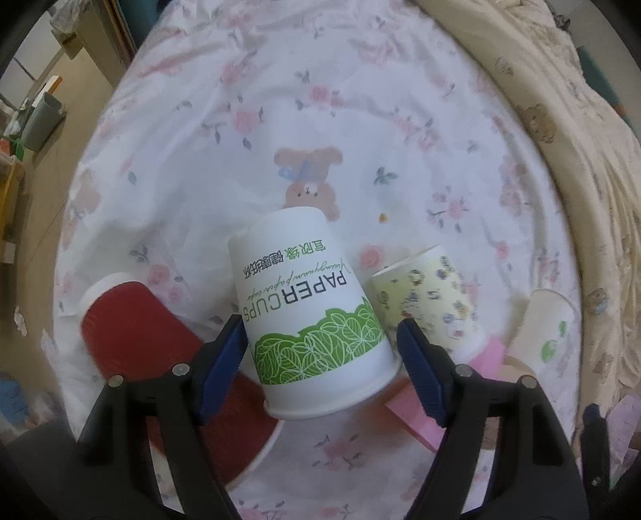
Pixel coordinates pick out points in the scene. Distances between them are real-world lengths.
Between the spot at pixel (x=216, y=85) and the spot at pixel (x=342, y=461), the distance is 35 cm.
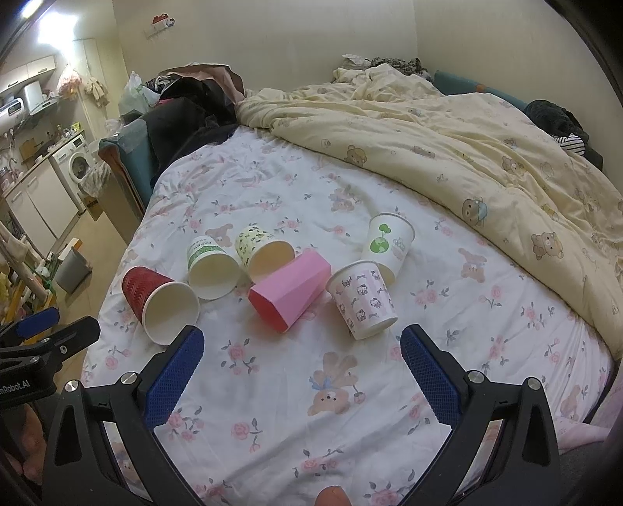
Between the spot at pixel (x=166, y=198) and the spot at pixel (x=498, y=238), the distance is 71 cm.
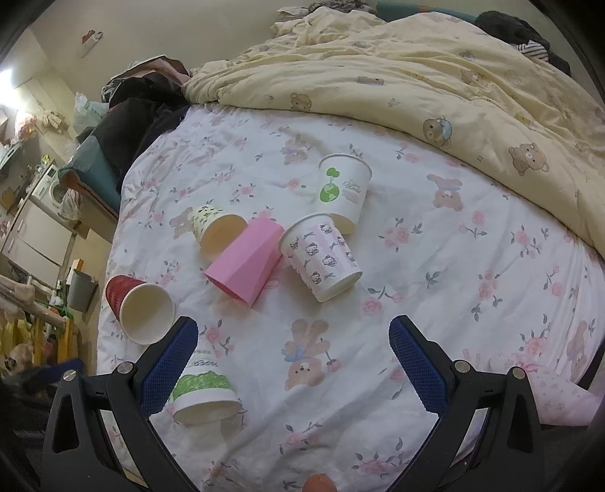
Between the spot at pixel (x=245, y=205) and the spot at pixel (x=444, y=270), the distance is 30 cm.
